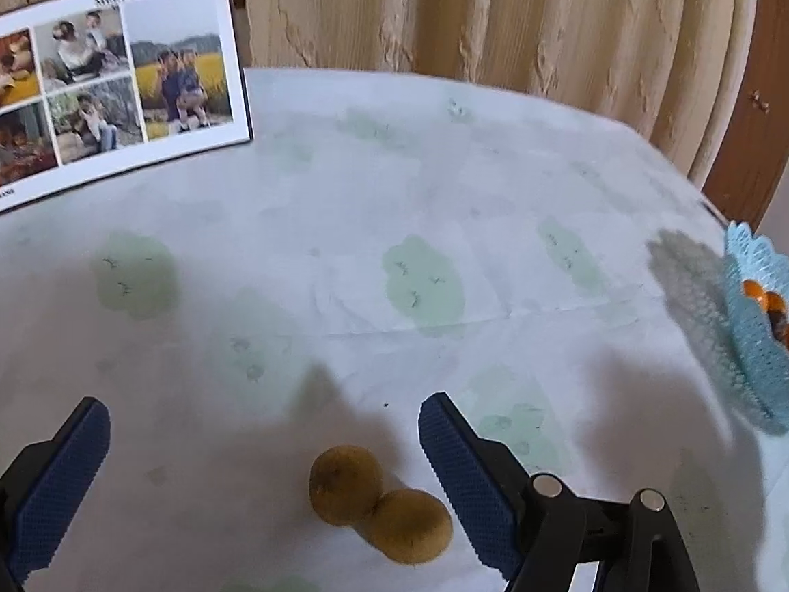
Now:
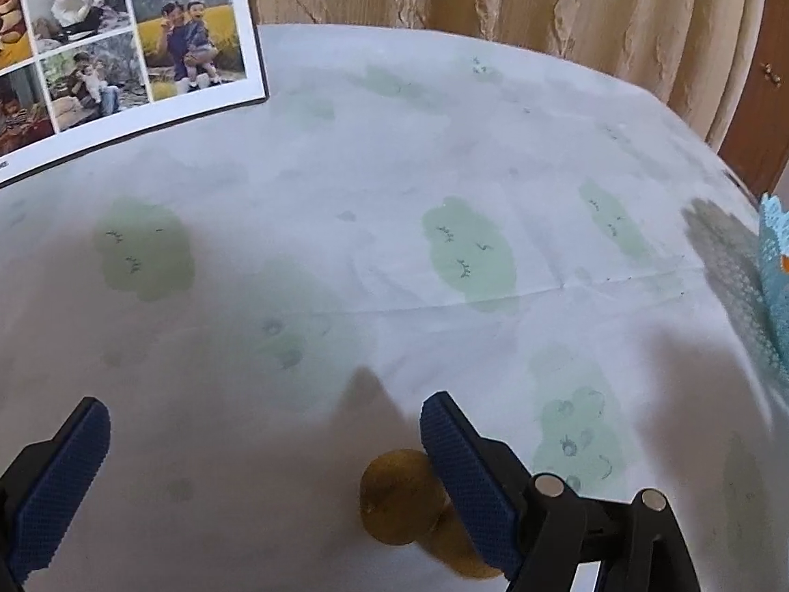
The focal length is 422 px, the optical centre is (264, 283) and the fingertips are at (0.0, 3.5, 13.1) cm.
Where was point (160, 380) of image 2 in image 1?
[145, 385]
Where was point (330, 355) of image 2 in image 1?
[289, 369]
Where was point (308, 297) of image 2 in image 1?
[273, 321]
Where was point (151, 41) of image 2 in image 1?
[148, 85]
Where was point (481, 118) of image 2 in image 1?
[452, 160]
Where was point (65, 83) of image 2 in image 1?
[69, 121]
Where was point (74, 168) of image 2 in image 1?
[75, 198]
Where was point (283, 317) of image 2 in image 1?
[250, 337]
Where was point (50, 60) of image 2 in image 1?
[56, 98]
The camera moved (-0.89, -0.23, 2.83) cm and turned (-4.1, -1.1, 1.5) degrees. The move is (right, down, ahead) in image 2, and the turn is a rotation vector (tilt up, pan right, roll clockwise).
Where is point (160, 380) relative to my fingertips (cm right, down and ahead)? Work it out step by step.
In image 1: (145, 385)
Lens distortion: too large to triangulate
Depth: about 14.4 cm
Right of the camera: about -3.7 cm
Down from the camera: about 3.5 cm
Offset = (right, down, depth) - fingertips = (-3.7, 3.5, 14.4) - (0.0, 3.5, 13.1) = (-3.7, 0.0, 1.3) cm
Would the fingertips close on that exact spot? maybe
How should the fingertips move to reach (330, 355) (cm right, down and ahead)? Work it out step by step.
In image 1: (289, 369)
Lens distortion: small
Corrected for the turn = (289, 369) rotated by (4.1, 1.1, -1.5) degrees = (299, 337)
Shift in x = 299 - 330 = -31 px
Pixels from centre = 299 - 264 = 35 px
Depth = (focal length * move right - pixels from centre * move ahead) / shift = (422 * (-0.89) - 35 * 2.83) / (-31) = (-375.58 - 99.05) / (-31) = -474.63 / (-31) = 15.3 cm
Right of the camera = (x - centre x) * depth / focal length = (330 - 264) * 15.3 / 422 = 2.4 cm
Down from the camera = (y - centre y) * depth / focal length = (355 - 283) * 15.3 / 422 = 2.6 cm
Offset = (right, down, depth) - fingertips = (2.4, 2.6, 15.3) - (0.0, 3.5, 13.1) = (2.4, -0.9, 2.2) cm
Would the fingertips close on that exact spot? no
